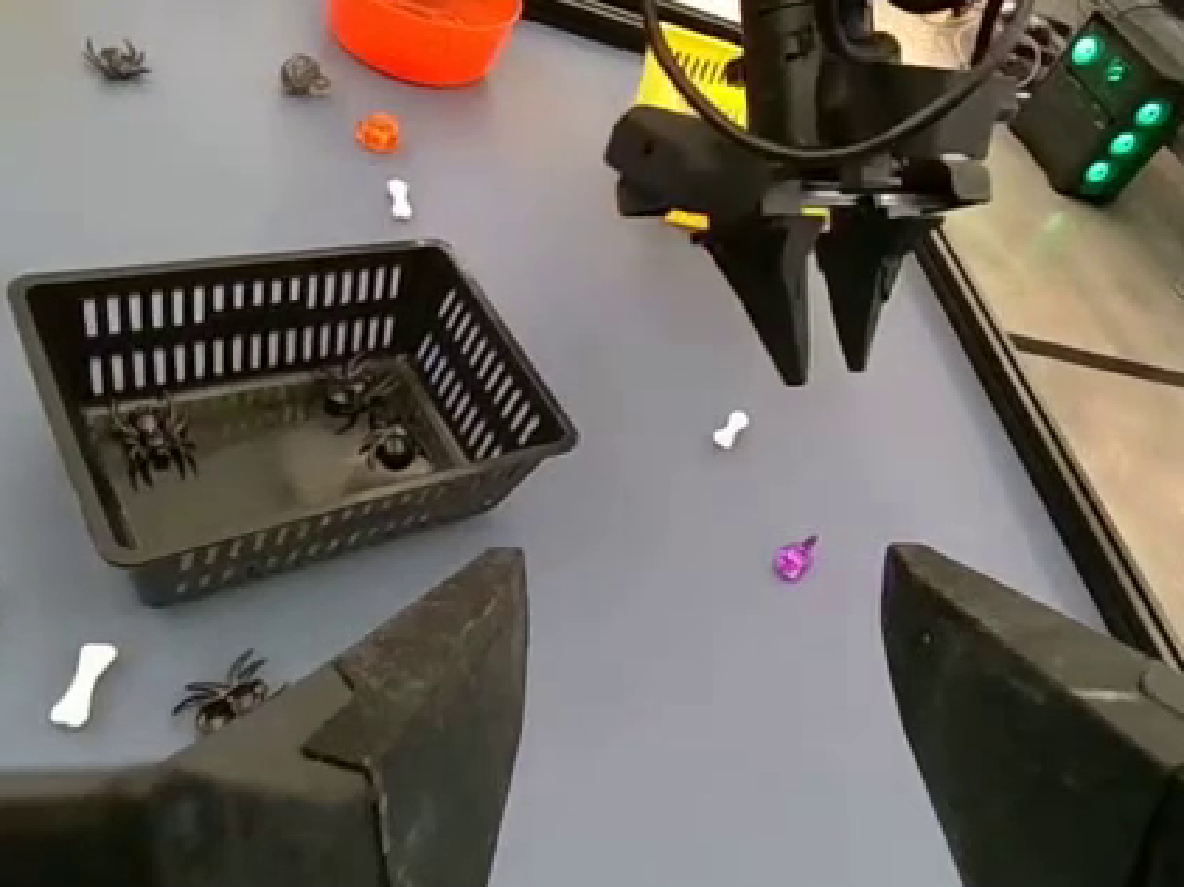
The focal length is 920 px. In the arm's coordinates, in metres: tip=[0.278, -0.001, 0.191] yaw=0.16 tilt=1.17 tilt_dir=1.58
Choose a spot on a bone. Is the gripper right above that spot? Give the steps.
Bone: pixel (728, 433)
Going straight down, the gripper lands: below the picture
Error right in the picture ≈ 0.112 m
Error up in the picture ≈ 0.246 m
Picture right, in the arm's axes = (cos(yaw), sin(yaw)) = (cos(0.16), sin(0.16)) = (0.987, 0.159)
Picture up, in the arm's axes = (-sin(yaw), cos(yaw)) = (-0.159, 0.987)
Move = error right × picture right + error up × picture up = 0.112 × (0.987, 0.159) + 0.246 × (-0.159, 0.987) = (0.071, 0.261) m
Target = tip + move = (0.278, -0.001) + (0.071, 0.261) = (0.349, 0.260) m
Length of the move = √(0.071² + 0.261²) = 0.270 m
Lined up (within 0.02 m)? 0.270 ≥ 0.02, so no
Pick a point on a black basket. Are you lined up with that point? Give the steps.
Black basket: pixel (287, 402)
Going straight down, the gripper lands: below the picture
Error right in the picture ≈ -0.080 m
Error up in the picture ≈ 0.196 m
Picture right, in the arm's axes = (cos(yaw), sin(yaw)) = (cos(0.16), sin(0.16)) = (0.987, 0.159)
Picture up, in the arm's axes = (-sin(yaw), cos(yaw)) = (-0.159, 0.987)
Move = error right × picture right + error up × picture up = -0.080 × (0.987, 0.159) + 0.196 × (-0.159, 0.987) = (-0.110, 0.181) m
Target = tip + move = (0.278, -0.001) + (-0.110, 0.181) = (0.168, 0.180) m
Length of the move = √((-0.110)² + 0.181²) = 0.212 m
Lined up (within 0.02 m)? 0.212 ≥ 0.02, so no
